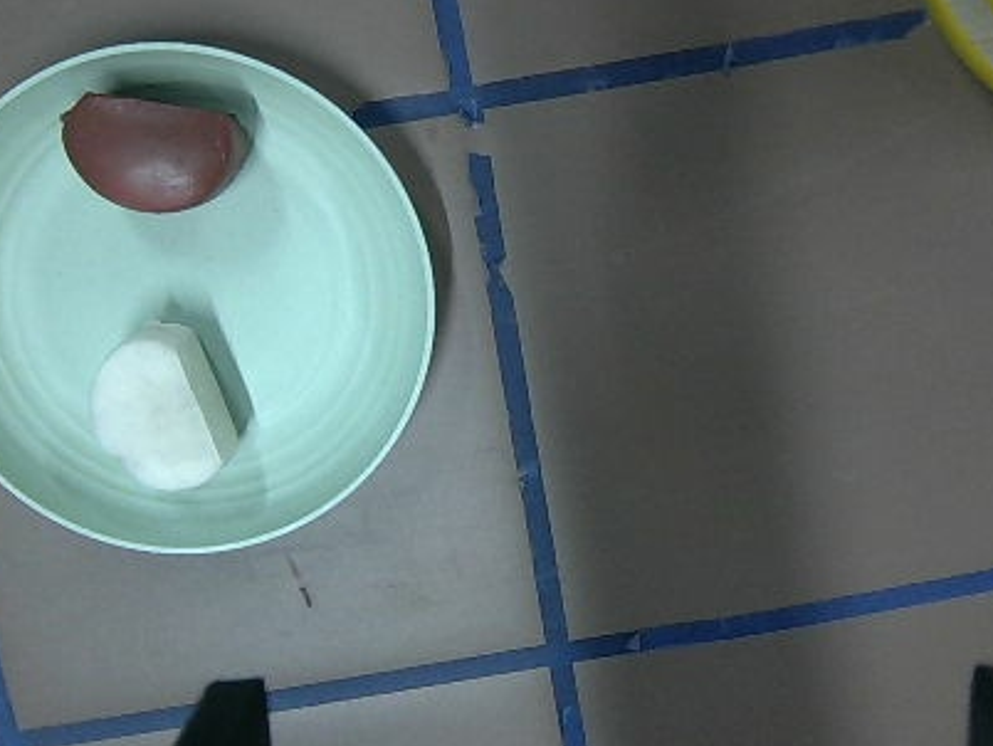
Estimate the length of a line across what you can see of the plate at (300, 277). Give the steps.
Real size: about 19.6 cm
Opposite edges: (174, 45), (174, 549)
Apparent size = 549 - 45 = 504 px
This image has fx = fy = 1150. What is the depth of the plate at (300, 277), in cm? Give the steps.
Depth = focal length * real size / apparent size = 1150 * 19.6 / 504 = 44.7 cm
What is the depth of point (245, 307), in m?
0.46
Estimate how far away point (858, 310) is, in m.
0.47
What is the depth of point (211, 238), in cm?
45.8
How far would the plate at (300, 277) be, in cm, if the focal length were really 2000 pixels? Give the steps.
Depth = focal length * real size / apparent size = 2000 * 19.6 / 504 = 77.8 cm
